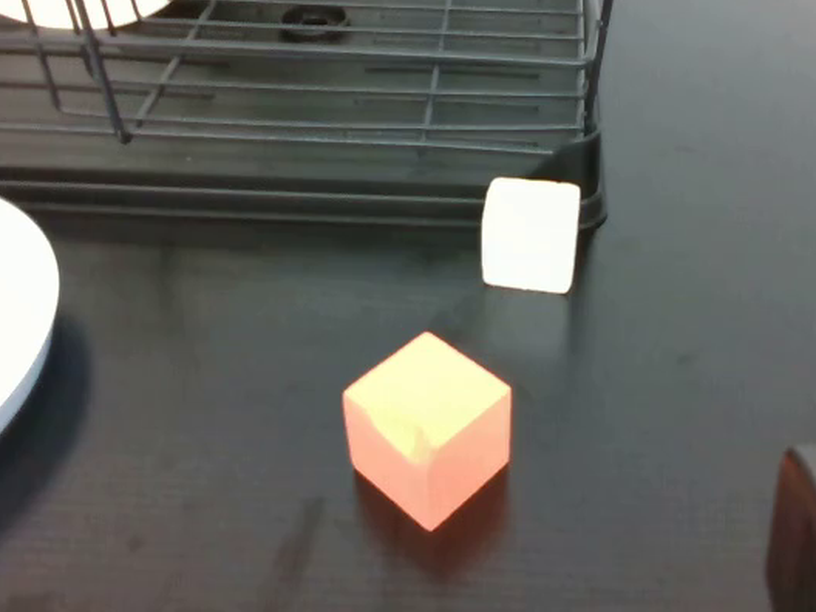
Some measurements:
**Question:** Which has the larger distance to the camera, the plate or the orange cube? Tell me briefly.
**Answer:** The plate is the farther one.

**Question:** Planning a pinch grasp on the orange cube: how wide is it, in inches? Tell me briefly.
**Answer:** About 2.1 inches across.

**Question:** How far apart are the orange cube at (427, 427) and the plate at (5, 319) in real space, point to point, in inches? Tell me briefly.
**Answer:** roughly 6.7 inches

